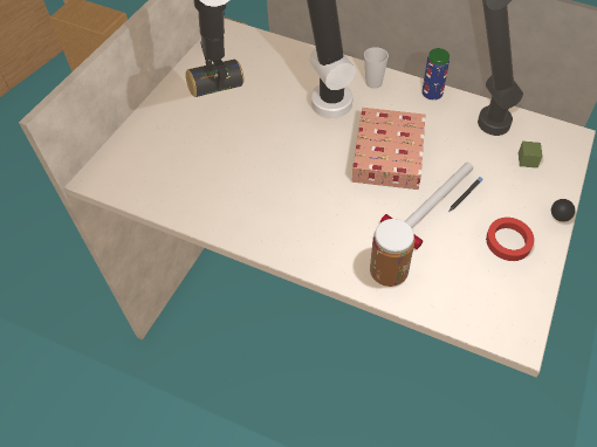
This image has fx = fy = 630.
what is distance of the ball seen at 563,210 to the camera
A rough figure will do.
5 ft
What's the z-distance of the box seen at 389,149 from the camera? A rough figure will do.
5 ft
Who's farther from the camera here, the spot at 374,322 or the cup seen at 375,66?
the spot at 374,322
farther from camera: the spot at 395,224 than the spot at 371,34? Yes or no?
no
